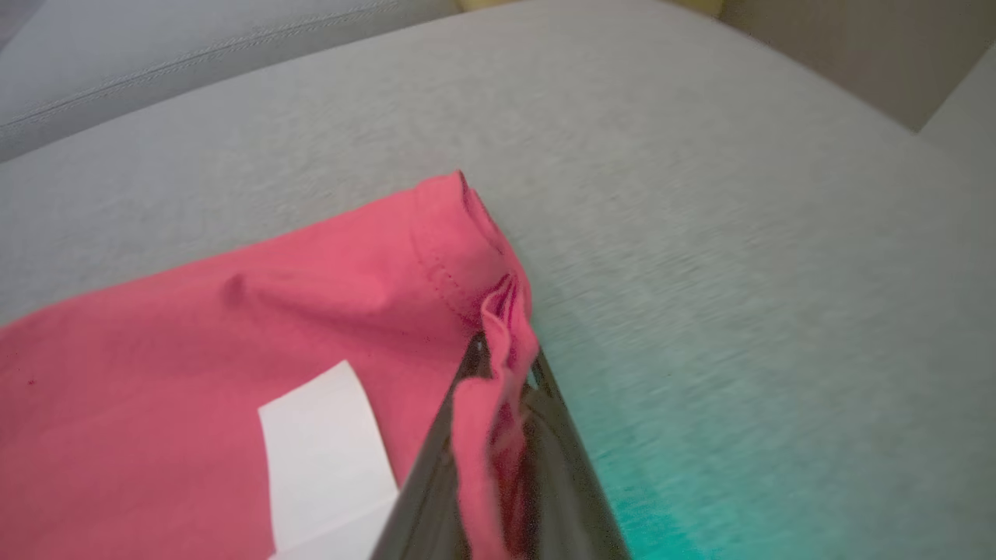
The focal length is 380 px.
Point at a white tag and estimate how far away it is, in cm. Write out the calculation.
Position in the image: (333, 488)
Edge pixels: (269, 469), (386, 457)
Span in pixels = √((386 − 269)² + (469 − 457)²) = 118 px
Real span ≈ 3.0 cm
Distance from the camera = focal length × real span / span in pixels = 380 × 3.0 / 118 = 9.7 cm
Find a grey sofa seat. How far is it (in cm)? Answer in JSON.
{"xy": [102, 57], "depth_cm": 34.8}
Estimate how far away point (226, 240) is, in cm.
14.0
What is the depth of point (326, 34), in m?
0.383
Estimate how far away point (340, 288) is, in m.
0.110
